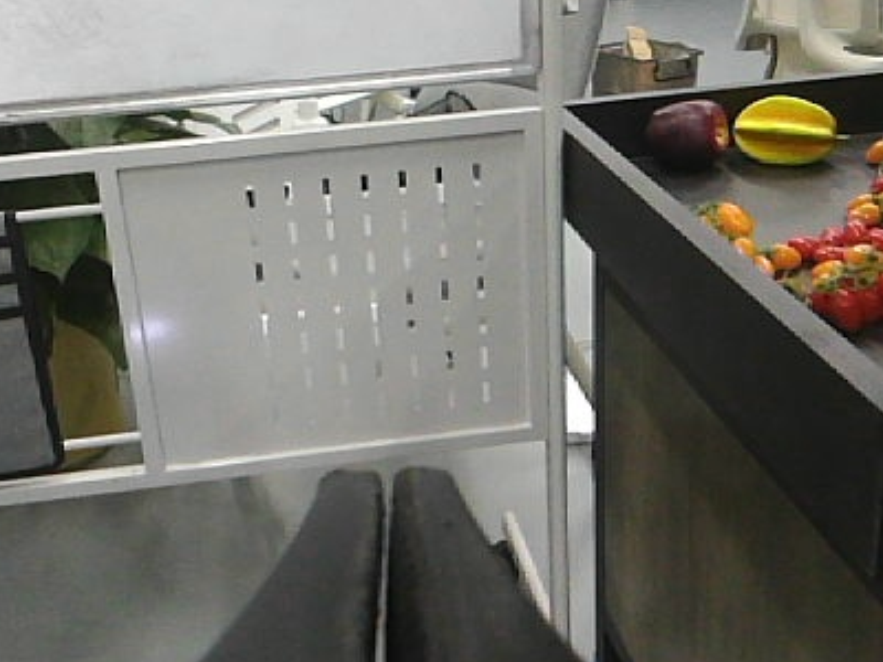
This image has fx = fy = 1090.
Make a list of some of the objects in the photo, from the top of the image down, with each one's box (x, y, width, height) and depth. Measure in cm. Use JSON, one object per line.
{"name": "white perforated metal panel", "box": [113, 113, 432, 357], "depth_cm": 116.8}
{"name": "orange cherry tomato", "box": [700, 201, 55, 37], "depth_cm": 93.9}
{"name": "orange cherry tomato", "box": [766, 243, 38, 28], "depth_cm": 91.0}

